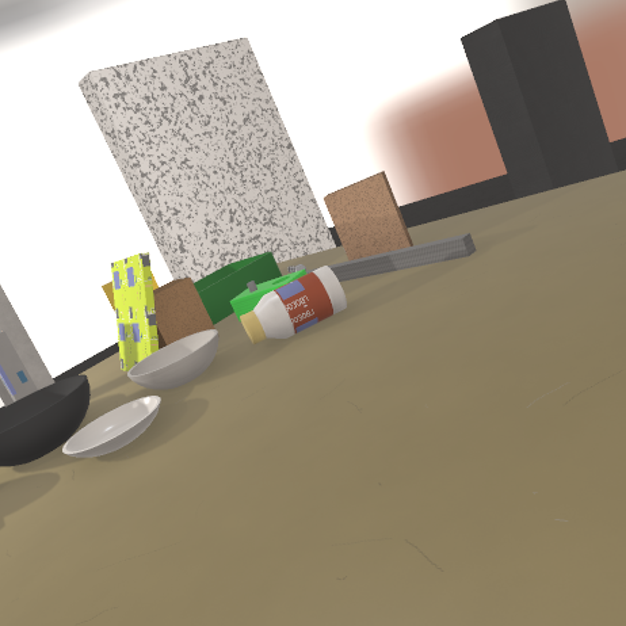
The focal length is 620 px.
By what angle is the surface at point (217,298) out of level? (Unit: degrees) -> 90
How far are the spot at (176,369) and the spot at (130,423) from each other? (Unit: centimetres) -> 6
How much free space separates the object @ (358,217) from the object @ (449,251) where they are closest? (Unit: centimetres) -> 1
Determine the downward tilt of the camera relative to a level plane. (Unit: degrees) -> 13
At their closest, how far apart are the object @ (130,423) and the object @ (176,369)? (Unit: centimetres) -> 3
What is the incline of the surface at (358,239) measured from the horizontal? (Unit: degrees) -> 90
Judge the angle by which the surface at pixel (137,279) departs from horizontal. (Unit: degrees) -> 68
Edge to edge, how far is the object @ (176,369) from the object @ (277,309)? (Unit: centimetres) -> 3
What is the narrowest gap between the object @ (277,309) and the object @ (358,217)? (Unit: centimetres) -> 13
